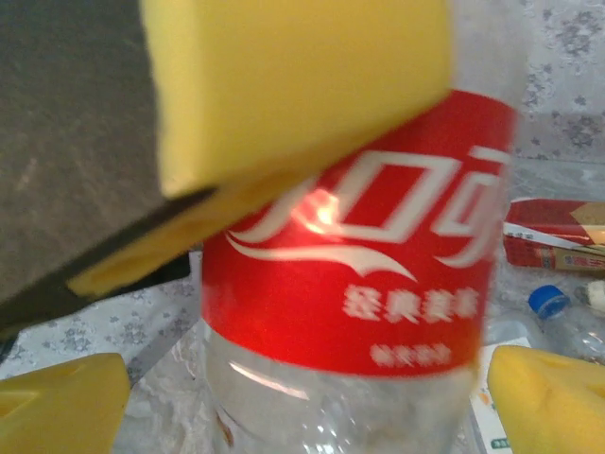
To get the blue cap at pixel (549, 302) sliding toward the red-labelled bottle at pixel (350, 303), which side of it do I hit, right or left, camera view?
right
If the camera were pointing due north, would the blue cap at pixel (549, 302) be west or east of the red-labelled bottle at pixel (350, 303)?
east
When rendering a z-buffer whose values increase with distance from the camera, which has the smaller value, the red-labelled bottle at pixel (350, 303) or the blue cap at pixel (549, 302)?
the red-labelled bottle
